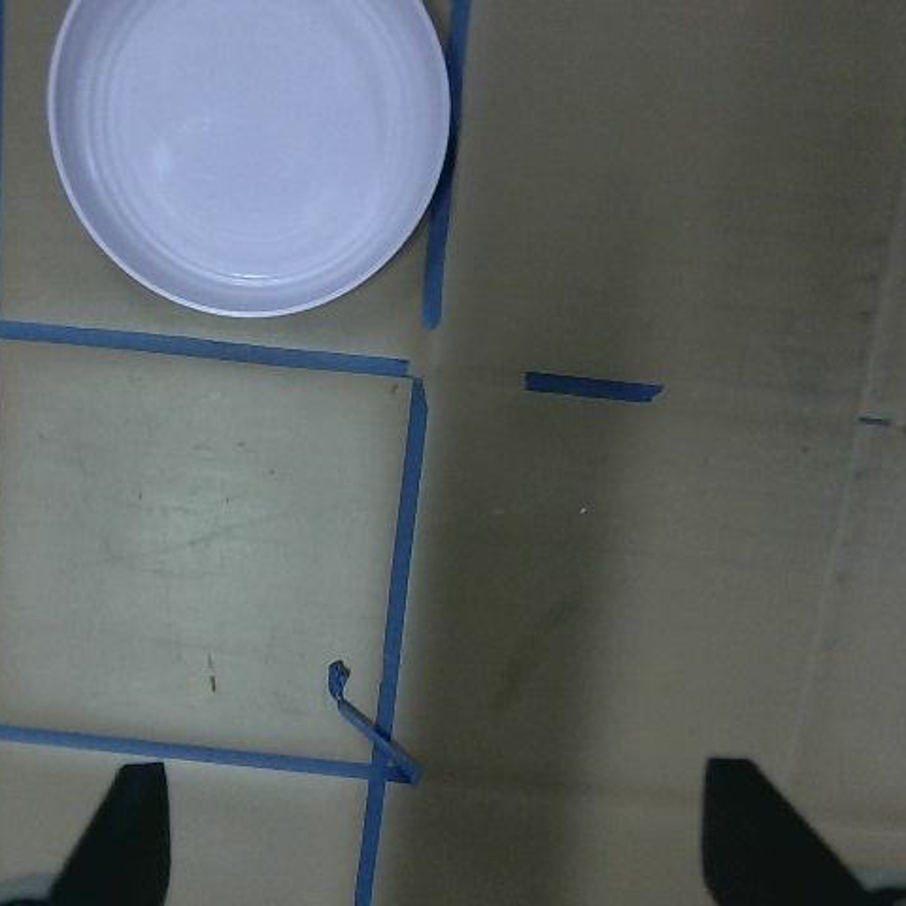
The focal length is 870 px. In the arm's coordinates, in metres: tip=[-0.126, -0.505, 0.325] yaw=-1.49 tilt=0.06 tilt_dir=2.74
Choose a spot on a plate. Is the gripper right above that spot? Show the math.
Plate: at (251, 146)
Going straight down, the gripper lands at: (413, 464)
Error right in the picture ≈ -0.083 m
Error up in the picture ≈ 0.169 m
Picture right, in the arm's axes = (cos(yaw), sin(yaw)) = (cos(-1.49), sin(-1.49)) = (0.081, -0.997)
Picture up, in the arm's axes = (-sin(yaw), cos(yaw)) = (0.997, 0.081)
Move = error right · picture right + error up · picture up = -0.083 · (0.081, -0.997) + 0.169 · (0.997, 0.081) = (0.162, 0.096) m
Target = tip + move = (-0.126, -0.505) + (0.162, 0.096) = (0.036, -0.409) m
Length of the move = √(0.162² + 0.096²) = 0.188 m
Lined up (within 0.02 m)? 0.188 ≥ 0.02, so no
